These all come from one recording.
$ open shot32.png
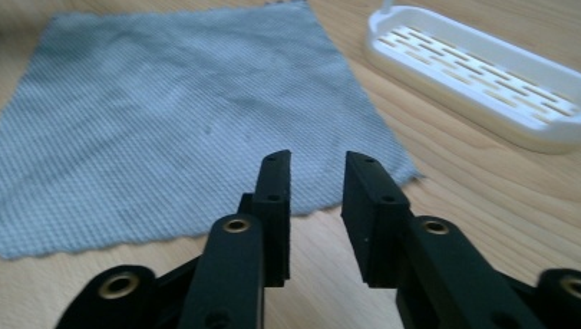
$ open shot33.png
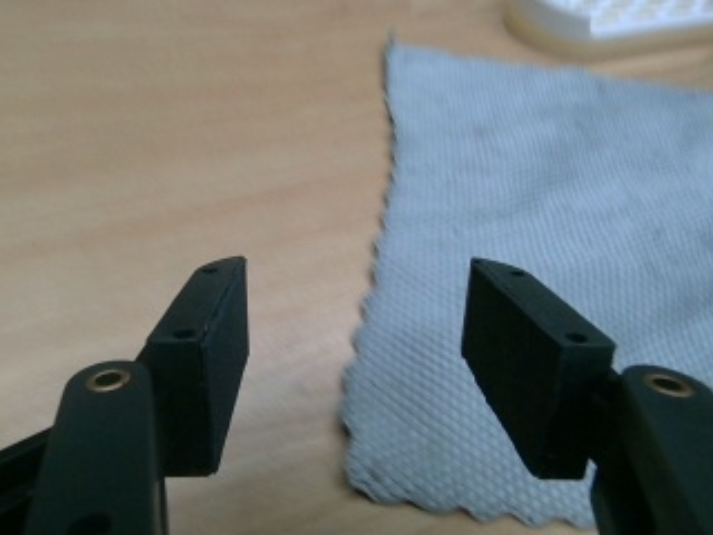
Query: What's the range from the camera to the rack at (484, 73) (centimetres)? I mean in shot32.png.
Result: 22.3 centimeters
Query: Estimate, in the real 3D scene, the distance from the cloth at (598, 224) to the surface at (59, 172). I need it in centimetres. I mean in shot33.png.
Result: 20.4 centimeters
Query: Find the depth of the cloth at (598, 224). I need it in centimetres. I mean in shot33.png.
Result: 19.5 centimeters
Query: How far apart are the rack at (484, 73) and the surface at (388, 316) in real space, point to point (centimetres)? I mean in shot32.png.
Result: 18.8 centimeters
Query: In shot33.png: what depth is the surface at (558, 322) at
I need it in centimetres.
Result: 7.9 centimeters
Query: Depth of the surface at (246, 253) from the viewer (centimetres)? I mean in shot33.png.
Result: 16.2 centimeters
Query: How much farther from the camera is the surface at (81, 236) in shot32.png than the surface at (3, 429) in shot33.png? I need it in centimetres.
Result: 2.7 centimeters
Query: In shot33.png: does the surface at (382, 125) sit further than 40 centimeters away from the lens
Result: No
